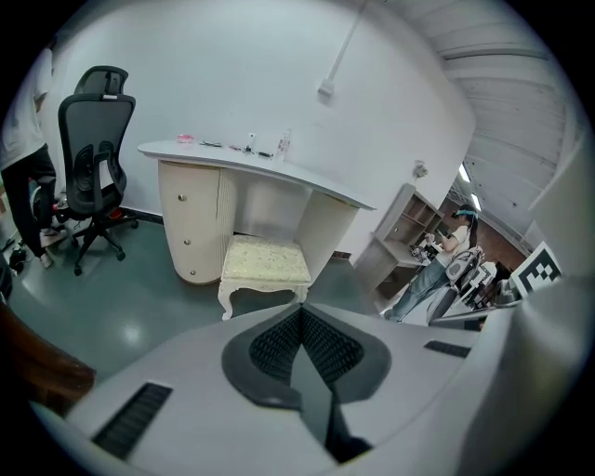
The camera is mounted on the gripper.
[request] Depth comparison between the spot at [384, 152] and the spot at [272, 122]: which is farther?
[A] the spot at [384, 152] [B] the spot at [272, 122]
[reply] A
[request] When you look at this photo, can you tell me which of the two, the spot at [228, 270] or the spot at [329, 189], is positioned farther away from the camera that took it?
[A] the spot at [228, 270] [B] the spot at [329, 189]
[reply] B
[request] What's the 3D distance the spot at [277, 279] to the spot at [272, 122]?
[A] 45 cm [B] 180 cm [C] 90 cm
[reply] C
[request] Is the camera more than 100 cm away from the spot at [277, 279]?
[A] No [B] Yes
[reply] A
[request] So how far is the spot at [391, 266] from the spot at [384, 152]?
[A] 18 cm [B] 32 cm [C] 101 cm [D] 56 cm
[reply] C
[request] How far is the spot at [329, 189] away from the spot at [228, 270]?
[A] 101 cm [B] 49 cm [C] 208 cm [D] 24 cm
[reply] B
